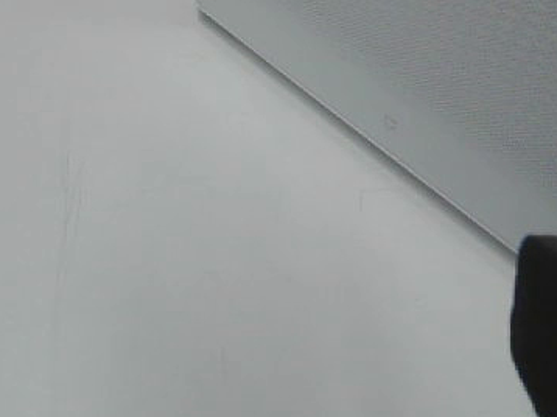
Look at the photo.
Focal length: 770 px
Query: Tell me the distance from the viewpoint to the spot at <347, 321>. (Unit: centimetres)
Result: 41.4 cm
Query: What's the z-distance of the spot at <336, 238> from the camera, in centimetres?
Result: 44.3 cm
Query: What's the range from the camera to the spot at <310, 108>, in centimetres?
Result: 49.9 cm
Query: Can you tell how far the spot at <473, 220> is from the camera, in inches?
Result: 17.9 in
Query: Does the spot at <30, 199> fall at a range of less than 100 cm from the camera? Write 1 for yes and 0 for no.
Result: 1
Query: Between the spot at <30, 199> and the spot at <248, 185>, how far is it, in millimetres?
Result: 128 mm
